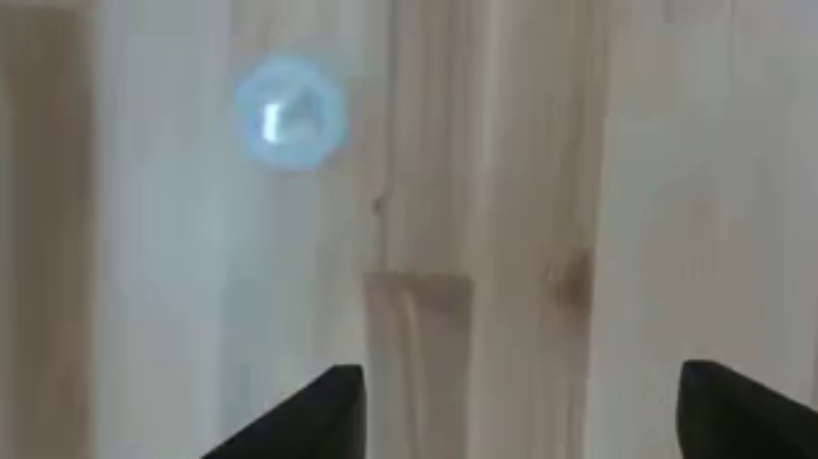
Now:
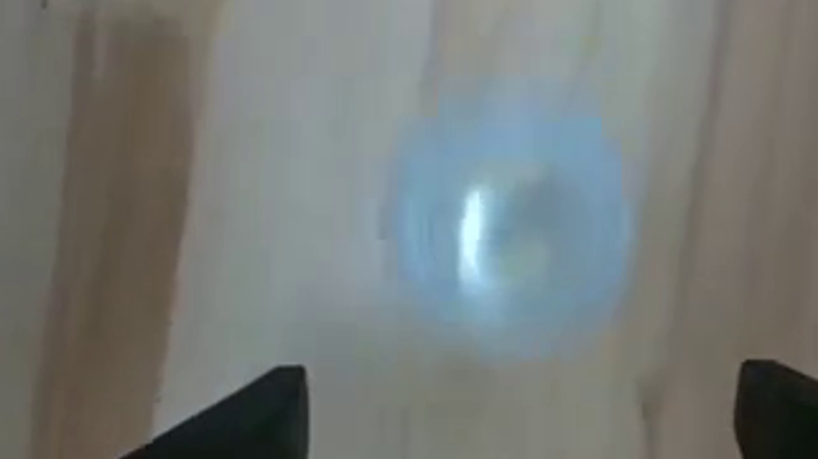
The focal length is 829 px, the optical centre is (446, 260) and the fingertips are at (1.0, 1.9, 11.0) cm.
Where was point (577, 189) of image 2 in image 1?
[321, 101]
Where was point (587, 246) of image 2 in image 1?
[326, 128]
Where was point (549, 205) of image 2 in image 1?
[305, 106]
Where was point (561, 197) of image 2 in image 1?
[314, 105]
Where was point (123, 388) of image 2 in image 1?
[72, 218]
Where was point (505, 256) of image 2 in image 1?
[288, 130]
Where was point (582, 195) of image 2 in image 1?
[323, 104]
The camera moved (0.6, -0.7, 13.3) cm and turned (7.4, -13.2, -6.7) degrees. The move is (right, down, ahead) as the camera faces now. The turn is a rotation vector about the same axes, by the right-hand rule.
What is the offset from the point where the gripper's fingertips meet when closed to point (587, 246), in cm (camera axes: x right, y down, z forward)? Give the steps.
In image 1: (326, 128)
Lens distortion: small
Corrected for the turn = (326, 128) rotated by (-7.4, 13.2, 6.7) degrees = (528, 235)
Parallax in x = 528 - 587 = -59 px
Pixels from centre = 528 - 446 = 82 px
Depth = (focal length * move right - pixels from centre * move ahead) / parallax = (829 * 0.6 - 82 * 13.3) / (-59) = (497.4 - 1090.6) / (-59) = -593.2 / (-59) = 10.1 cm
Right of the camera = (x - centre x) * depth / focal length = (587 - 446) * 10.1 / 829 = 1.7 cm
Down from the camera = (y - centre y) * depth / focal length = (246 - 260) * 10.1 / 829 = -0.2 cm
From the fingertips = (right, down, depth) - fingertips = (1.7, -0.2, 10.1) - (1.0, 1.9, 11.0) = (0.7, -2.1, -0.9) cm
Between the fingers? no
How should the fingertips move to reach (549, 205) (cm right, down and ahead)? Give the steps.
In image 1: (305, 106)
Lens distortion: small
Corrected for the turn = (305, 106) rotated by (-7.4, 13.2, 6.7) degrees = (510, 212)
Parallax in x = 510 - 549 = -39 px
Pixels from centre = 510 - 446 = 64 px
Depth = (focal length * move right - pixels from centre * move ahead) / parallax = (829 * 0.6 - 64 * 13.3) / (-39) = (497.4 - 851.2) / (-39) = -353.8 / (-39) = 9.1 cm
Right of the camera = (x - centre x) * depth / focal length = (549 - 446) * 9.1 / 829 = 1.1 cm
Down from the camera = (y - centre y) * depth / focal length = (205 - 260) * 9.1 / 829 = -0.6 cm
From the fingertips = (right, down, depth) - fingertips = (1.1, -0.6, 9.1) - (1.0, 1.9, 11.0) = (0.1, -2.5, -1.9) cm
Between the fingers? no
